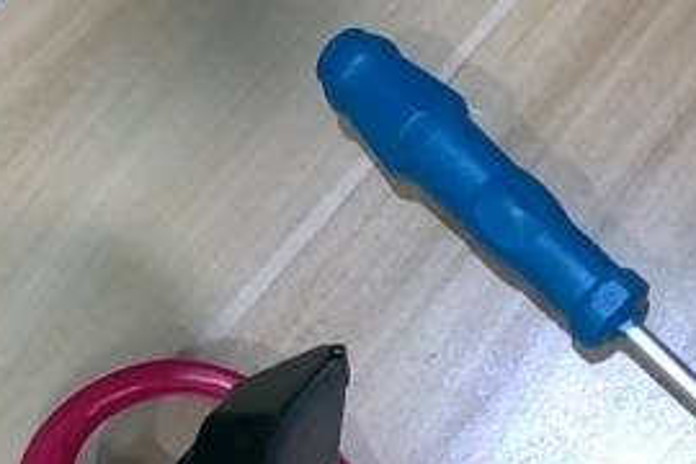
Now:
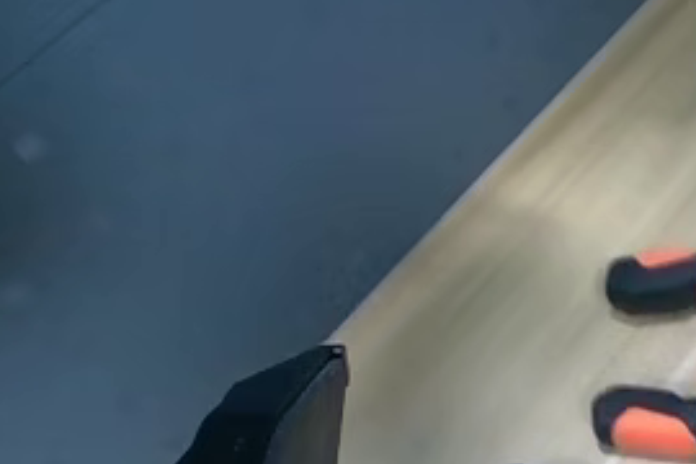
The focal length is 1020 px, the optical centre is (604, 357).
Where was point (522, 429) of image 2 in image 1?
out of view
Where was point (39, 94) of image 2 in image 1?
out of view
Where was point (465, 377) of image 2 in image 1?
out of view
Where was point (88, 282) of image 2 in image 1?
out of view
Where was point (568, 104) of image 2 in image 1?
out of view
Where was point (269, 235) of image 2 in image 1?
out of view
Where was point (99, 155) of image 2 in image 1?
out of view
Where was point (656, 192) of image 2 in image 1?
out of view
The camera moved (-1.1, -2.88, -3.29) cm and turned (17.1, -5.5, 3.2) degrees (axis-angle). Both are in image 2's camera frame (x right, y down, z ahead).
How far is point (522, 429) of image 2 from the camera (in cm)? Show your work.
Match in image 1: out of view, so can't triangulate
Estimated depth ≈ 28.7 cm
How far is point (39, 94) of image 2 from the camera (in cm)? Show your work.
Match in image 1: out of view, so can't triangulate
Estimated depth ≈ 20.5 cm
